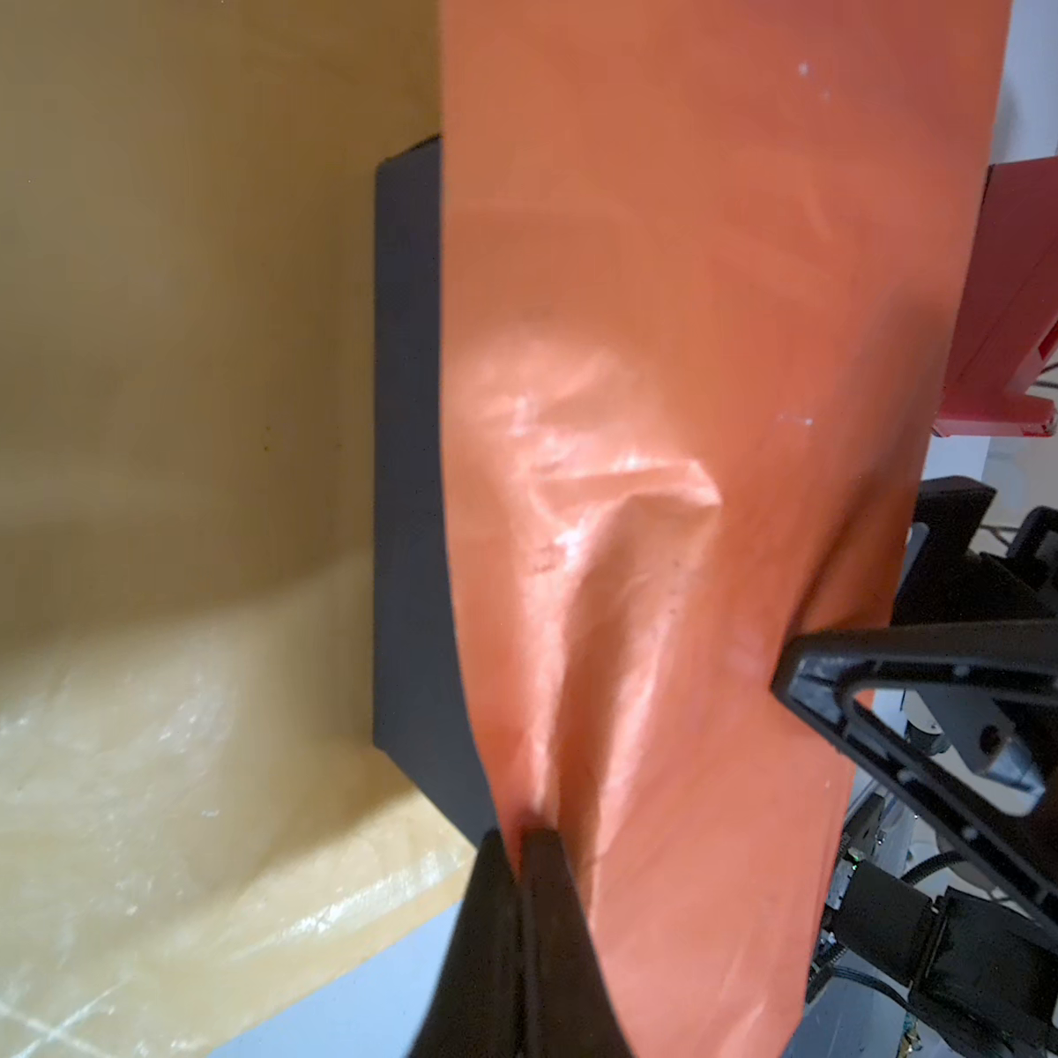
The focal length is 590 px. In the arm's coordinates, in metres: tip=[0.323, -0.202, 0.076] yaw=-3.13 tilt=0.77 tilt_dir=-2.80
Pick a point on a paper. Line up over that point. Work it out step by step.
Paper: pixel (684, 367)
Where the gripper would land: (324, 702)
Error right in the picture ≈ 0.019 m
Error up in the picture ≈ 0.073 m
Picture right, in the arm's axes = (cos(yaw), sin(yaw)) = (cos(-3.13), sin(-3.13)) = (-1.000, -0.012)
Picture up, in the arm's axes = (-sin(yaw), cos(yaw)) = (0.012, -1.000)
Move = error right · picture right + error up · picture up = 0.019 · (-1.000, -0.012) + 0.073 · (0.012, -1.000) = (-0.018, -0.073) m
Goal = tip + move = (0.323, -0.202) + (-0.018, -0.073) = (0.305, -0.275) m
Length of the move = √((-0.018)² + (-0.073)²) = 0.075 m
Lined up to begin with (within 0.02 m)? 0.075 ≥ 0.02, so no
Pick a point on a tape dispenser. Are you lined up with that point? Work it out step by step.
Tape dispenser: pixel (1032, 302)
Where the gripper would land: (324, 702)
Error right in the picture ≈ 0.422 m
Error up in the picture ≈ 0.109 m
Picture right, in the arm's axes = (cos(yaw), sin(yaw)) = (cos(-3.13), sin(-3.13)) = (-1.000, -0.012)
Picture up, in the arm's axes = (-sin(yaw), cos(yaw)) = (0.012, -1.000)
Move = error right · picture right + error up · picture up = 0.422 · (-1.000, -0.012) + 0.109 · (0.012, -1.000) = (-0.421, -0.114) m
Goal = tip + move = (0.323, -0.202) + (-0.421, -0.114) = (-0.098, -0.316) m
Length of the move = √((-0.421)² + (-0.114)²) = 0.436 m
Lined up (within 0.02 m)? 0.436 ≥ 0.02, so no
